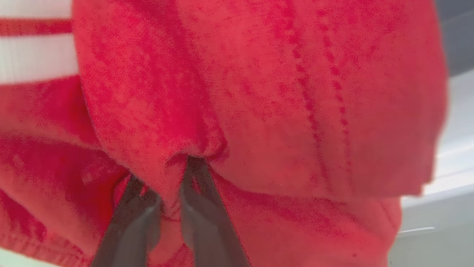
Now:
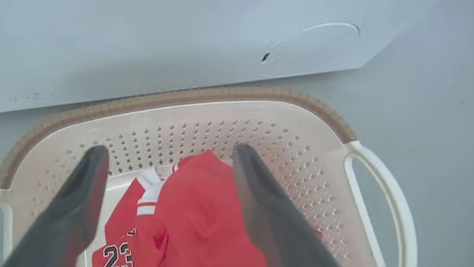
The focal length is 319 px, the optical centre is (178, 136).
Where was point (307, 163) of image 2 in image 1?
out of view
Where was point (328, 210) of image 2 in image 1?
out of view
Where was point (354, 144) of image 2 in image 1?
out of view
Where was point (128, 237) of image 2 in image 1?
out of view
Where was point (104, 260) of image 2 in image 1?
out of view
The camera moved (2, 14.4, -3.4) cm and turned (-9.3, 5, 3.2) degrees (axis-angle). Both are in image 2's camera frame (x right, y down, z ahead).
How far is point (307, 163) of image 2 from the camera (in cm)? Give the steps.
Same point in image 1: out of view, so can't triangulate
Estimated depth ≈ 32.0 cm
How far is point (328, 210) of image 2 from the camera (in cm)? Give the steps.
Same point in image 1: out of view, so can't triangulate
Estimated depth ≈ 30.6 cm
